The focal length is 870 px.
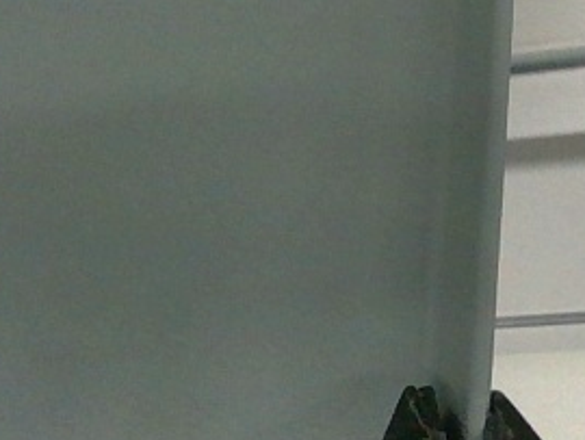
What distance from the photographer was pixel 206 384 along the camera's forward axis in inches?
4.55

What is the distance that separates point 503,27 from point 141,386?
0.225ft

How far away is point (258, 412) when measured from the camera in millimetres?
112

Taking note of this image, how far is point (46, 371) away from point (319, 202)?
4.4 centimetres

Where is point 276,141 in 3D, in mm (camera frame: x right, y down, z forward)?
(-2, -11, 124)

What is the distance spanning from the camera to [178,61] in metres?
0.133

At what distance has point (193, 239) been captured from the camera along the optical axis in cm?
12.3

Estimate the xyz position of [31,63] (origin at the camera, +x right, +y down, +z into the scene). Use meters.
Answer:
(-0.041, -0.025, 0.140)

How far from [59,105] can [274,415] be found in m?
0.059

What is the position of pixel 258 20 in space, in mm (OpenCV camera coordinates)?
(-5, -30, 131)

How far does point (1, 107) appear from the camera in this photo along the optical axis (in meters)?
0.139

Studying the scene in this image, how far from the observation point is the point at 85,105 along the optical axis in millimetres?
135

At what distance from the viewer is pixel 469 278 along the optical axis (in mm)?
103

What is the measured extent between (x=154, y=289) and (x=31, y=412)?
0.024 m

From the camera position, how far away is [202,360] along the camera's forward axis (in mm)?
117

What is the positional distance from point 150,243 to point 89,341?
16mm

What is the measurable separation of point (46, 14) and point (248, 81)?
38 millimetres

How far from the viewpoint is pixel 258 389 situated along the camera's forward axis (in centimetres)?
11.3
